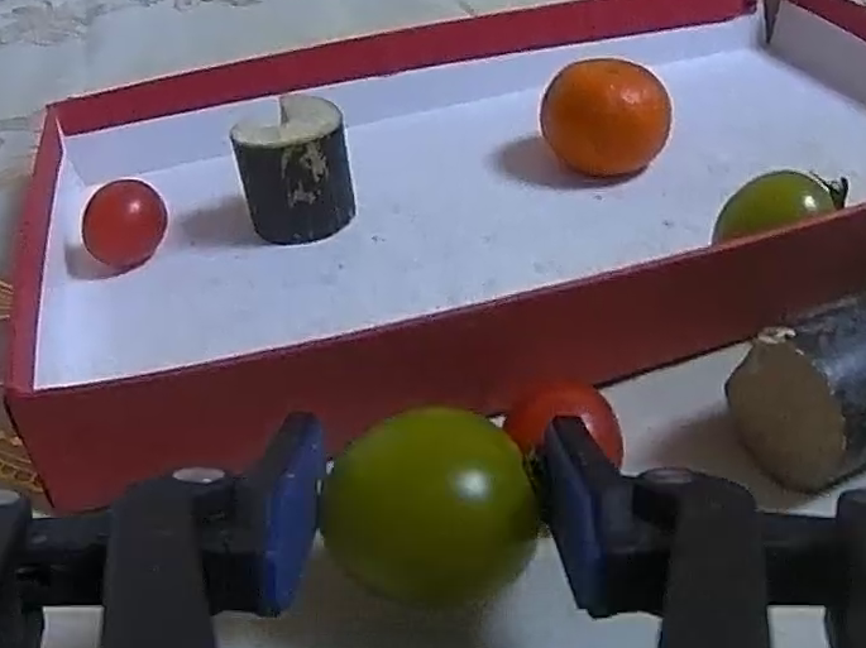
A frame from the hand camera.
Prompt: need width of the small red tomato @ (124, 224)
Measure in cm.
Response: ~2.6 centimeters

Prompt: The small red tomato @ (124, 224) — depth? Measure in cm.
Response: ~27.5 centimeters

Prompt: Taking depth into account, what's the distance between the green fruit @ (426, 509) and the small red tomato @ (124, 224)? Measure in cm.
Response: ~17.5 centimeters

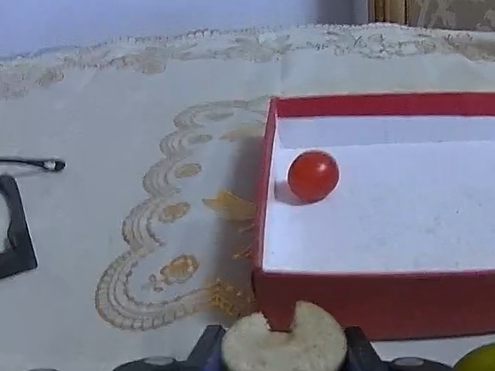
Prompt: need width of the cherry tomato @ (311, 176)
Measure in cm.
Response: ~2.8 centimeters

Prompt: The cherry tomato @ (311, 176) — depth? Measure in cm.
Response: ~27.9 centimeters

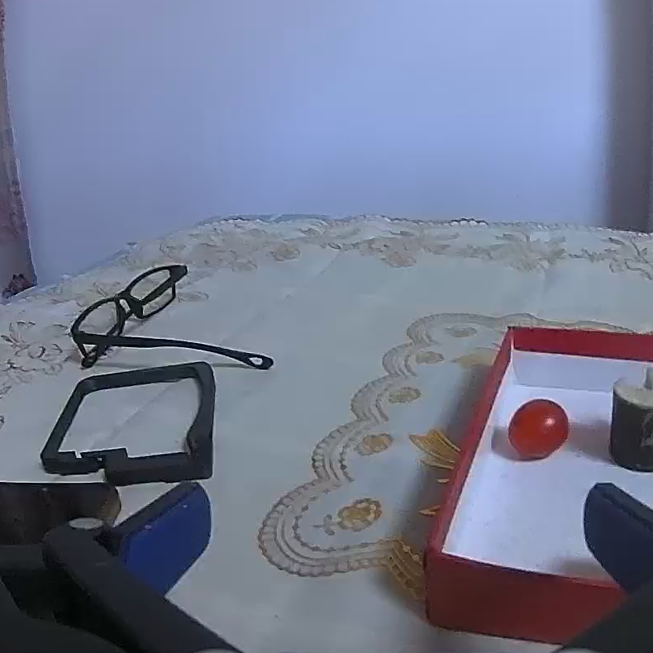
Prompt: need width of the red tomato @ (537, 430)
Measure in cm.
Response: ~2.8 centimeters

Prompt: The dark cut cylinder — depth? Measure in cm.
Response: ~24.6 centimeters

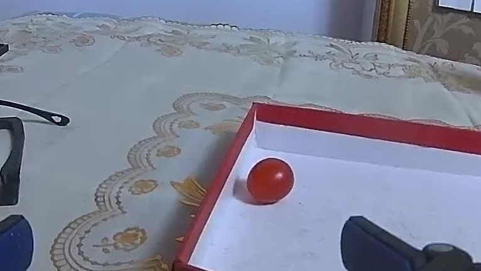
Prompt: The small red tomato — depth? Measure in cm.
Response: ~26.7 centimeters

